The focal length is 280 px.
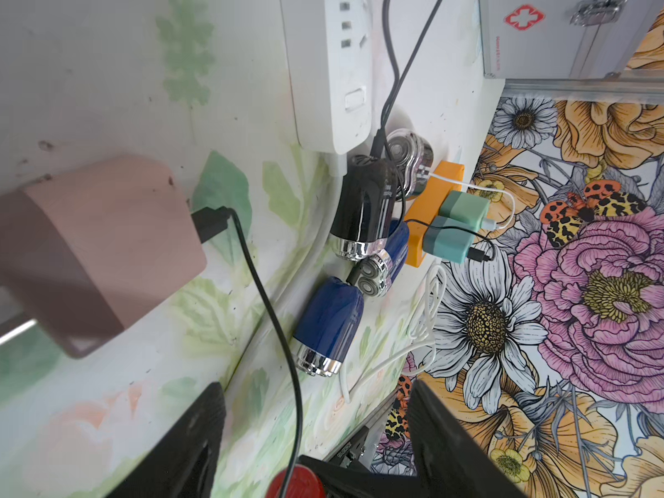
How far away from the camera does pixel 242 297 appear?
157mm

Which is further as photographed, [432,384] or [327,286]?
[432,384]

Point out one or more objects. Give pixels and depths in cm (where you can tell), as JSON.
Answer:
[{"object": "white power strip", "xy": [330, 73], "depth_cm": 12.5}, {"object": "pink adapter", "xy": [93, 254], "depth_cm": 7.2}, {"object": "orange strip", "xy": [433, 206], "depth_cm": 34.9}, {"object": "cable", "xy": [270, 319]}]

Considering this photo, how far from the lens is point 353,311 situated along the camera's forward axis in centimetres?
22.4

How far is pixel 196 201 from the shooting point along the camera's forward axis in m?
0.117

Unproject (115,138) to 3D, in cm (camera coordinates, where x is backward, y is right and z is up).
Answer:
(-8.7, -7.1, 3.4)

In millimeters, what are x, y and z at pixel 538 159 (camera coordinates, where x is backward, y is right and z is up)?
(-641, 459, 187)

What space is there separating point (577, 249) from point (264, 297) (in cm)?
68.8

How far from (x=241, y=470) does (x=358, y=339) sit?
17.2 centimetres

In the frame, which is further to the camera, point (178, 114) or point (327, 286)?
point (327, 286)

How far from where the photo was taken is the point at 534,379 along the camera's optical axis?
605 millimetres

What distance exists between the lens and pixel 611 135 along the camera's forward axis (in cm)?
58.6

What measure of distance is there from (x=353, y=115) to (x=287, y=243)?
80 mm

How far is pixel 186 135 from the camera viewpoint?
10.5 cm

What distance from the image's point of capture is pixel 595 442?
0.555m

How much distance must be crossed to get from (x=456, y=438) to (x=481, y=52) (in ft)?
1.612

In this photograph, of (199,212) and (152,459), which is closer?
(152,459)

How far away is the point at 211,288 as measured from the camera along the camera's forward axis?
0.137m
